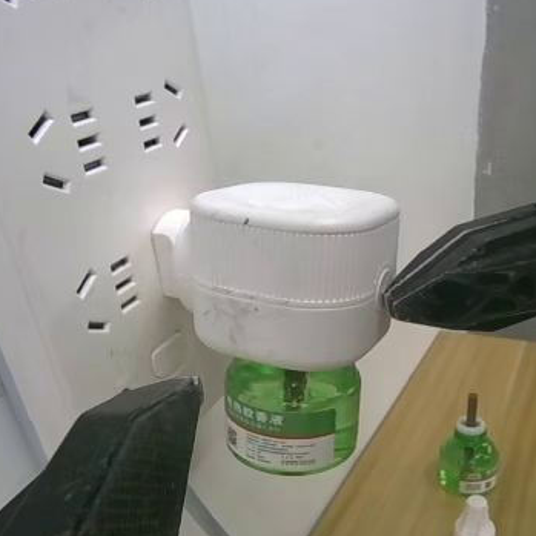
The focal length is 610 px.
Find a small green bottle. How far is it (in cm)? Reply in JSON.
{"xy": [292, 420], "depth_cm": 16.3}
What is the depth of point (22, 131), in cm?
14.0
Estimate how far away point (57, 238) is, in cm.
15.3
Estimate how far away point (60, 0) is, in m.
0.140
